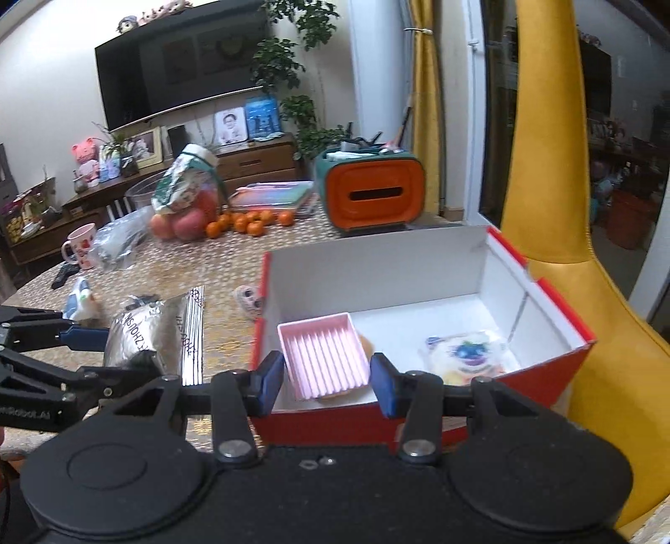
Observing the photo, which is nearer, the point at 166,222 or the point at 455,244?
the point at 455,244

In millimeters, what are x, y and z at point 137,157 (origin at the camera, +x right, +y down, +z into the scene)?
(-1283, -868, 1705)

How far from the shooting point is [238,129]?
1778mm

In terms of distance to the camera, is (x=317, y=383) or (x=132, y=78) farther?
(x=132, y=78)

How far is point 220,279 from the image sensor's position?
511 mm

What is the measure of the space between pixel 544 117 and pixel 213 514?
0.56 metres

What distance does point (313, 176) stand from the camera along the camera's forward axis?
5.713ft

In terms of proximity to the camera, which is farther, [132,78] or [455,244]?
[132,78]

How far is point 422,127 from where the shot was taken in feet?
4.56

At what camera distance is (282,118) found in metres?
1.75

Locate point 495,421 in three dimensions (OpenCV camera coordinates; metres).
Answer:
(0.039, 0.032, 0.061)

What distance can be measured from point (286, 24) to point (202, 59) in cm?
55.2

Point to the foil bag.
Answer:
[143, 335]

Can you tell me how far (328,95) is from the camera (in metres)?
1.61

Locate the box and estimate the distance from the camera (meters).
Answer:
(545, 377), 0.189 meters

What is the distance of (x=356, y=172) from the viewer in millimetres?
509

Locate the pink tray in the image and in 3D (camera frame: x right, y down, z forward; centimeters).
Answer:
(325,356), at (-0.1, 3.3, 14.8)

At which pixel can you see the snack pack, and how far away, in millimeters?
[465, 354], 273 millimeters

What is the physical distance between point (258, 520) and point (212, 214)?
0.70 metres

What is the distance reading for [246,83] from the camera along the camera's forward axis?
1578mm

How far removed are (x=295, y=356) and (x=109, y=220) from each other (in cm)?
217.8
